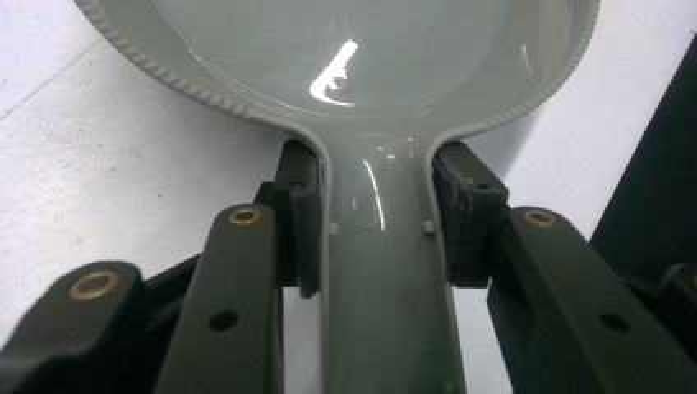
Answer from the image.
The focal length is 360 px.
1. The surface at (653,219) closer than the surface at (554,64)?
Nope.
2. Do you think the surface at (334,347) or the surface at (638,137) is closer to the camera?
The surface at (334,347).
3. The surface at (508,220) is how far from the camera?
0.079 meters.
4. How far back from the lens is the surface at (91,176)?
0.121 meters.
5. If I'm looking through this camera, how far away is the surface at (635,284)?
0.070 meters.
